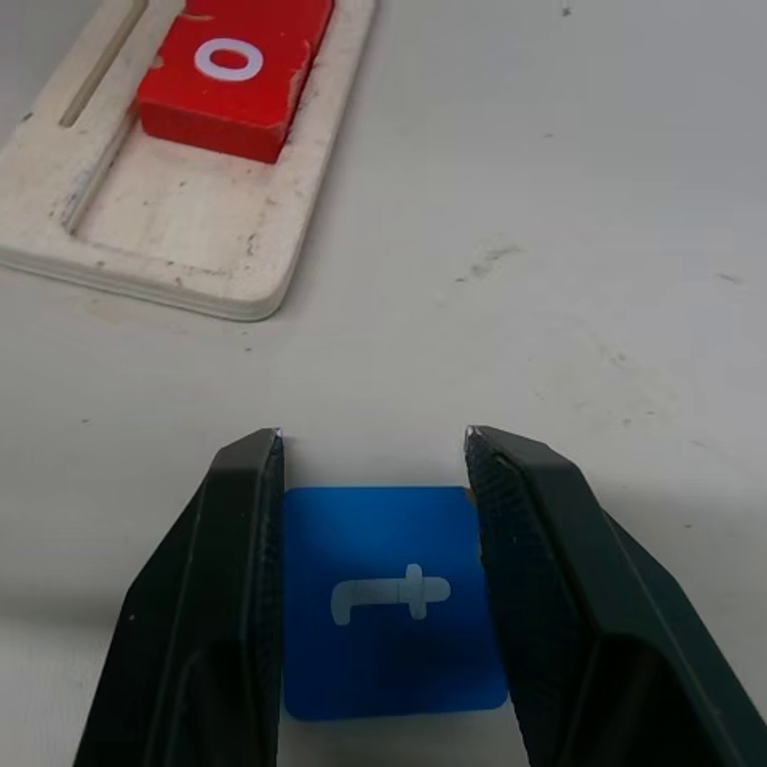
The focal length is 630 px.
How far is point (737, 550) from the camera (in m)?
0.105
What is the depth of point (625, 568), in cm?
6.4
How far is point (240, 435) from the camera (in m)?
0.107
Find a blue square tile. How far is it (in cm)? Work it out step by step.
Pixel: (395, 601)
Edge pixels: (386, 488), (396, 713)
Apparent size = sqrt((396 - 386)^2 + (713 - 488)^2) = 225 px
Actual size ≈ 3.1 cm
Depth = focal length * actual size / apparent size = 630 * 3.1 / 225 = 8.7 cm
